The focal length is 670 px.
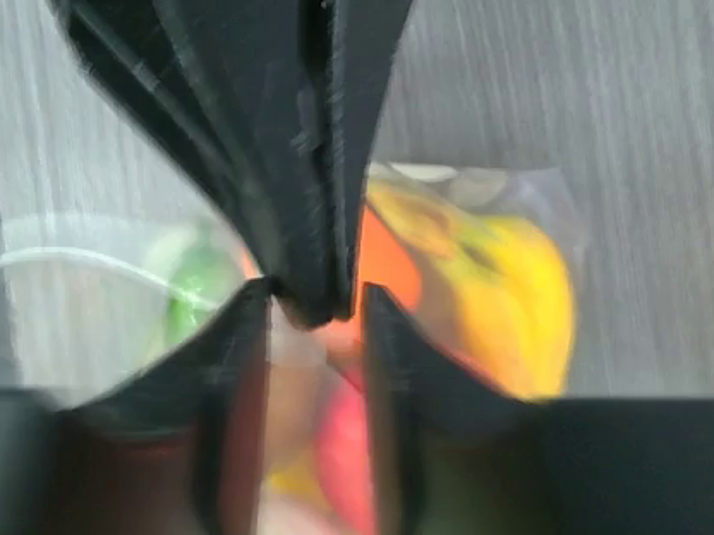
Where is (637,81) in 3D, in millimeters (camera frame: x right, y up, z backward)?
(144, 96, -344)

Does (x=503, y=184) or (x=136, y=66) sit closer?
(x=136, y=66)

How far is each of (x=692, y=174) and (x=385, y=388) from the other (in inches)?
12.24

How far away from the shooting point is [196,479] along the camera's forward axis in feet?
0.214

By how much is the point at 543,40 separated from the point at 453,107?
5.7cm

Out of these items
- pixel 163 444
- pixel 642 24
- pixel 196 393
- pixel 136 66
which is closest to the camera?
pixel 163 444

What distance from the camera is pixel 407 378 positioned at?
3.61 inches

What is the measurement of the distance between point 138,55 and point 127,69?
16 millimetres

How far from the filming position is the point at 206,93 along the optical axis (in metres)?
0.094

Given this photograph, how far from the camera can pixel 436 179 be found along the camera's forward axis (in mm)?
349

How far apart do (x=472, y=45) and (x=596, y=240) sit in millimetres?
120

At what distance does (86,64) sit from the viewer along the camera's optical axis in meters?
0.130

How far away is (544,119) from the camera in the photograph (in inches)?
13.64

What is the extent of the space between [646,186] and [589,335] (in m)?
0.082

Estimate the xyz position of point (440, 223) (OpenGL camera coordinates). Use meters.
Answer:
(0.036, 0.019, -0.295)

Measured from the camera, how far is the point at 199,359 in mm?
98

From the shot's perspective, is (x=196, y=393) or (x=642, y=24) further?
(x=642, y=24)

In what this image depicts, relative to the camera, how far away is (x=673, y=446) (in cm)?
3.5

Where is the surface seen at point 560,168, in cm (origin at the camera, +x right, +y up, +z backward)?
(10.5, 5.1, -34.9)

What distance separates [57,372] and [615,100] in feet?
1.083

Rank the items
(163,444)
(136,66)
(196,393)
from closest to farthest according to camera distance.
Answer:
(163,444) → (196,393) → (136,66)

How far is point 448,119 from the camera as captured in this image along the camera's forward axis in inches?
13.68
